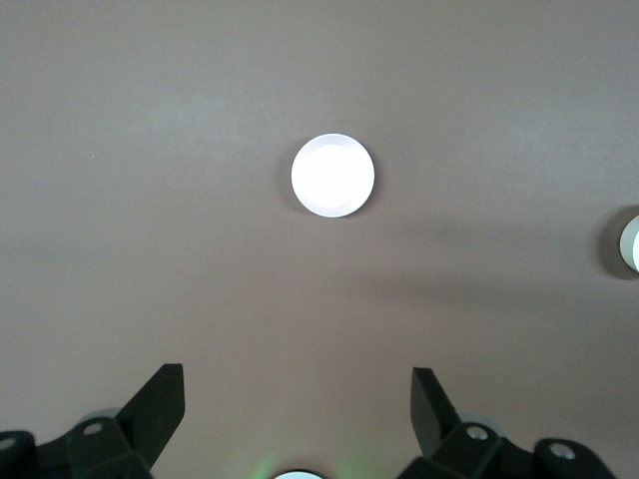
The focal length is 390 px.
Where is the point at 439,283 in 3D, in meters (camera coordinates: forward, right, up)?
(0.623, 0.189, -0.065)

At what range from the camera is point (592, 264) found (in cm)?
60.5

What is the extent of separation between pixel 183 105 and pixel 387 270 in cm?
41.1

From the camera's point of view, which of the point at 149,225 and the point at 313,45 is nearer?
the point at 313,45

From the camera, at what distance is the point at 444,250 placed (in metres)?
0.614

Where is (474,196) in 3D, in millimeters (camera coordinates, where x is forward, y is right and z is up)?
(596, 235, 74)

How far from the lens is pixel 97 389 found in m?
0.690

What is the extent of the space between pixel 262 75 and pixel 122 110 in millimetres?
226

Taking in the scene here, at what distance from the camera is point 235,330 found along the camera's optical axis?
0.656 m

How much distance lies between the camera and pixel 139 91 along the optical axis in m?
0.591

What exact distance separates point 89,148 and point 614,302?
2.867ft

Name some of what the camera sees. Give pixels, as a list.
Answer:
- white bowl (630, 244)

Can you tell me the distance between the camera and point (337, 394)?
666mm

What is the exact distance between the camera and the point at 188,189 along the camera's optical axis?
2.020 ft

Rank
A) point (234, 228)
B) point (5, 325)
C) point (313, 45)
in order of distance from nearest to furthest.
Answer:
point (313, 45)
point (234, 228)
point (5, 325)

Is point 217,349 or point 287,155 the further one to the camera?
point 217,349

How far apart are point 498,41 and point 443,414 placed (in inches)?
23.53

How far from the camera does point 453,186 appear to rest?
59.5 cm
